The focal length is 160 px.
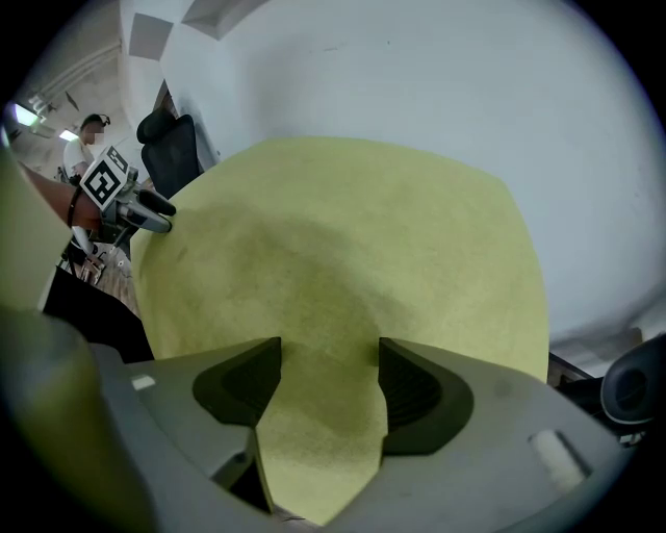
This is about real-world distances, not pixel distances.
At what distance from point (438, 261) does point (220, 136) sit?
1.011 metres

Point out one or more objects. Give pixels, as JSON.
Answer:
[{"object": "person", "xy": [88, 147]}]

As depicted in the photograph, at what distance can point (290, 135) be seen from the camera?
21.04 inches

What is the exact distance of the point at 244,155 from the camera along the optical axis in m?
0.418

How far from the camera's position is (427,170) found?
258 millimetres

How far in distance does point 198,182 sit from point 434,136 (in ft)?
2.204

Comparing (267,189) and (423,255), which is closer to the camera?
(423,255)

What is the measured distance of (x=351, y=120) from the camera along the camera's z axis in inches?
15.33

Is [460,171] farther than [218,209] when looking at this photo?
Yes

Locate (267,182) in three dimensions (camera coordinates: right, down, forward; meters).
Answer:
(-0.121, -0.152, 0.264)

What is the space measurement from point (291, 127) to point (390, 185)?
22.41 inches

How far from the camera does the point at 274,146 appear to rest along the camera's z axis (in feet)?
1.406

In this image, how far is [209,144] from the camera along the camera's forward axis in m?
0.554

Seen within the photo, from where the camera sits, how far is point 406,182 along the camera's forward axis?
0.229 metres

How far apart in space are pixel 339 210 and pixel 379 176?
0.119m

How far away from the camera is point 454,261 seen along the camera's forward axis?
13.9 centimetres

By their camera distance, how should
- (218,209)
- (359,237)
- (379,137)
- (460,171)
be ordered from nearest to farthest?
(359,237) → (218,209) → (460,171) → (379,137)

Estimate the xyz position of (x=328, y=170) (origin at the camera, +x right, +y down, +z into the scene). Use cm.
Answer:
(-0.7, -17.4, 26.8)
